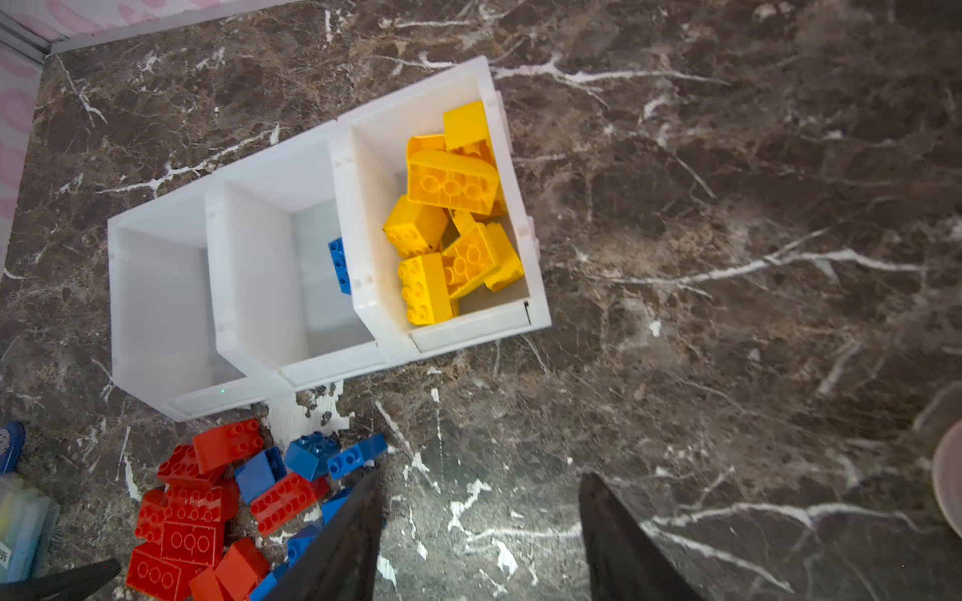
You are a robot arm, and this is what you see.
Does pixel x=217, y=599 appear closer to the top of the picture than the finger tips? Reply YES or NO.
NO
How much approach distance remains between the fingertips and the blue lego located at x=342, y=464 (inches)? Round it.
5
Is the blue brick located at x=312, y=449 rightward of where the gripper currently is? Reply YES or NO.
NO
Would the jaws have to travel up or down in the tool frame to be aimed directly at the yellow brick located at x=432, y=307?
down
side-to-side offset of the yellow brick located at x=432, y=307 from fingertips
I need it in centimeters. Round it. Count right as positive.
-3
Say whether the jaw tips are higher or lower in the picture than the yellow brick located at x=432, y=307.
lower
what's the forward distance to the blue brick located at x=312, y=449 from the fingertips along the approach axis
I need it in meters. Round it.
0.14
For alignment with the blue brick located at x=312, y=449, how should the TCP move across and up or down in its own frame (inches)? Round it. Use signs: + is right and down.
[-6, 6]
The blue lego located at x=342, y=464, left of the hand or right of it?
left
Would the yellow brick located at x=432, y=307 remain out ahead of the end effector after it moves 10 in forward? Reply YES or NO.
NO
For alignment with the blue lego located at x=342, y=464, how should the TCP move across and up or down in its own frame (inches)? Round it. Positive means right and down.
[-4, 6]
